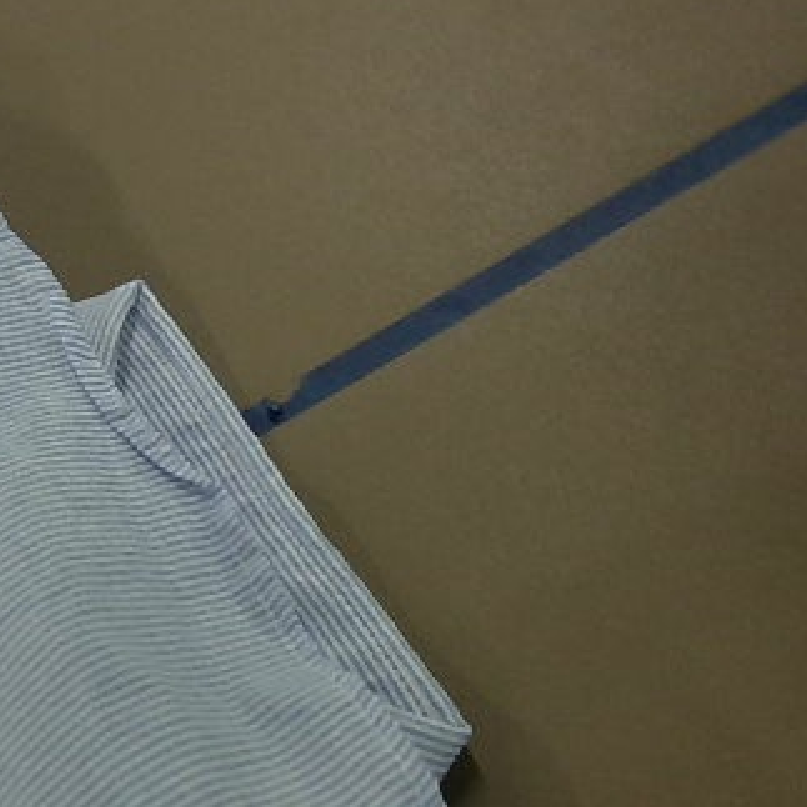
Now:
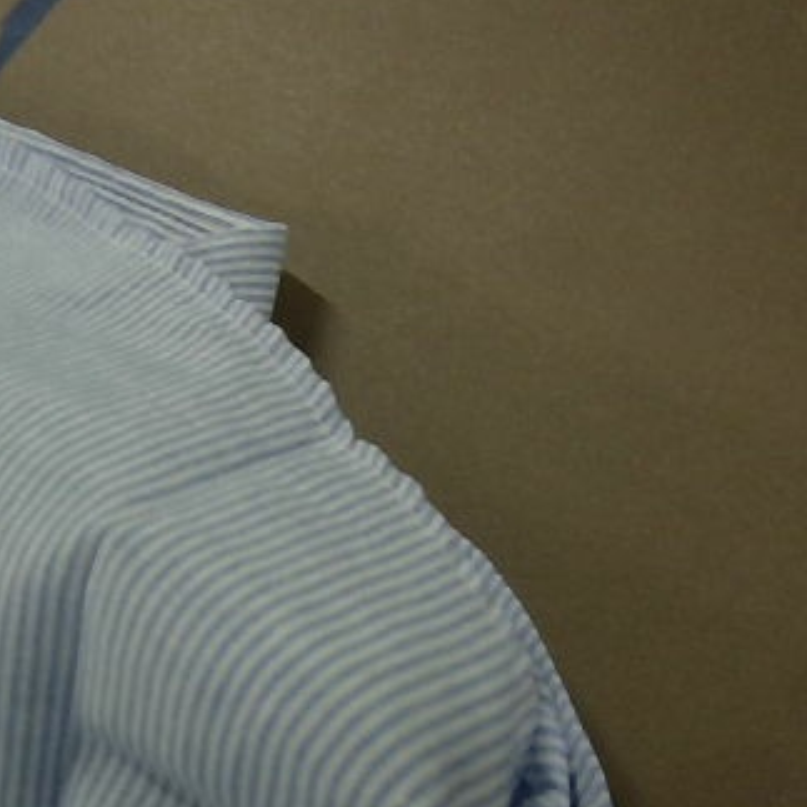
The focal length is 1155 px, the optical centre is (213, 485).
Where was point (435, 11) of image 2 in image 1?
[662, 558]
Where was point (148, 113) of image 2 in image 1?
[397, 526]
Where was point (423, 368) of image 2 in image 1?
out of view
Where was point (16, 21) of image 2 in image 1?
[312, 382]
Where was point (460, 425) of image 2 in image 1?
out of view
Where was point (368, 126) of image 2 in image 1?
[573, 632]
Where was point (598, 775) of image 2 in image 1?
out of view
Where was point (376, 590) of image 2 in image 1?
out of view
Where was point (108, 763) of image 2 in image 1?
out of view
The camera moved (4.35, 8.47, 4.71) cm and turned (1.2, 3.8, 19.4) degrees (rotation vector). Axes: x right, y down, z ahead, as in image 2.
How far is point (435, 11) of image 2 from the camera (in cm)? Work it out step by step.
Match in image 1: (662, 558)
Lens distortion: small
Without the rotation = (662, 558) rotated by (-1.2, -3.8, -19.4) degrees = (580, 443)
Parallax in y = 443 - 11 = 432 px
Pixels from centre = 443 - 485 = -42 px
Depth = (focal length · move down - pixels from centre · move ahead) / parallax = (1155 · 8.47 - (-42) · 4.71) / 432 = (9782.85 - (-197.82)) / 432 = 9980.67 / 432 = 23.1 cm
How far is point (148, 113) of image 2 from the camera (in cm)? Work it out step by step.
Match in image 1: (397, 526)
Lens distortion: small
Without the rotation = (397, 526) rotated by (-1.2, -3.8, -19.4) degrees = (328, 499)
Parallax in y = 499 - 113 = 386 px
Pixels from centre = 499 - 485 = 14 px
Depth = (focal length · move down - pixels from centre · move ahead) / parallax = (1155 · 8.47 - 14 · 4.71) / 386 = (9782.85 - 65.94) / 386 = 9716.91 / 386 = 25.2 cm
